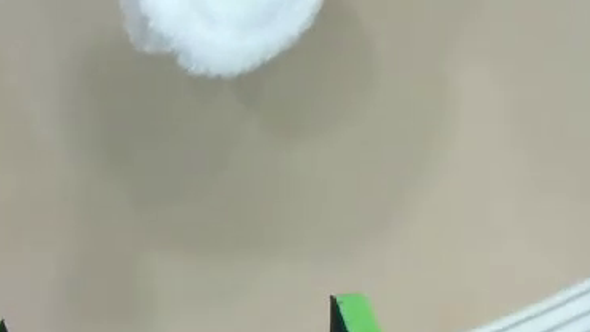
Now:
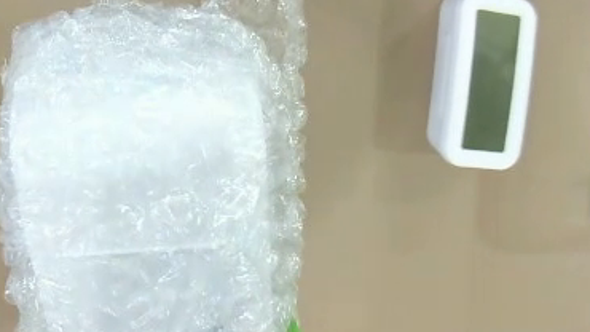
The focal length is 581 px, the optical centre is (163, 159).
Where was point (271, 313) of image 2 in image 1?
moved
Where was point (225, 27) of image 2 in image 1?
moved
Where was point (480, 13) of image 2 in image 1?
out of view
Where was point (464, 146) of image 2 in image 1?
out of view
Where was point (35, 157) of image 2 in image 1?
moved
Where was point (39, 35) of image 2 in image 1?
moved
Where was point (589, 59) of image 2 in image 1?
out of view
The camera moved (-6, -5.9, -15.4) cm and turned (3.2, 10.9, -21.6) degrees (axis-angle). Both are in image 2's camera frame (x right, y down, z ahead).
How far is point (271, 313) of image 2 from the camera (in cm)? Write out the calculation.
Same point in image 1: it moved, so can't triangulate
Estimated depth ≈ 11.3 cm
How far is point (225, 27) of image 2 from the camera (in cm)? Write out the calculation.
Same point in image 1: it moved, so can't triangulate
Estimated depth ≈ 10.9 cm
